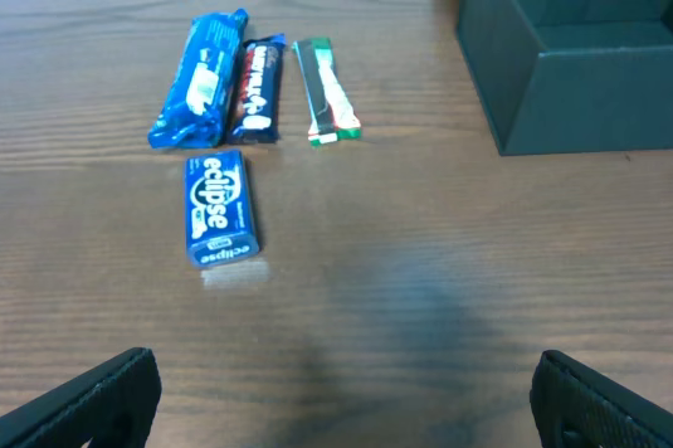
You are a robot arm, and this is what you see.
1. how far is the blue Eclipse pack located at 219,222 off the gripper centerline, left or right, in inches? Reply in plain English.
Roughly 2.8 inches left for the blue Eclipse pack located at 219,222.
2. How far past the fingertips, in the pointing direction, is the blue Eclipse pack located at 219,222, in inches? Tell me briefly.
Roughly 5.7 inches.
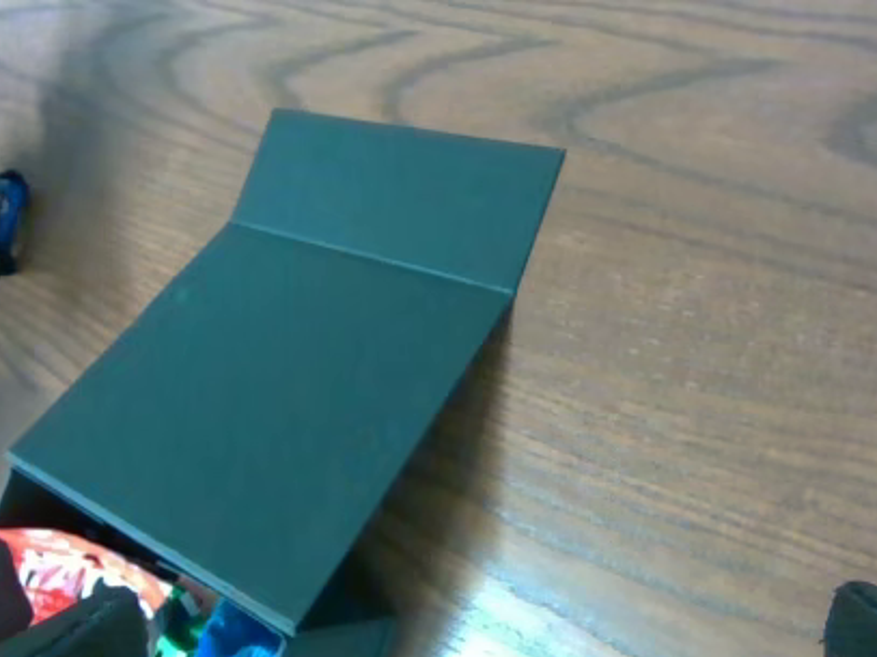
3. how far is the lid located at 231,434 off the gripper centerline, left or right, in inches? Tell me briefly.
Roughly 4.6 inches left for the lid.
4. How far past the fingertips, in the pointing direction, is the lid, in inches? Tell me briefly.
Roughly 8.6 inches.
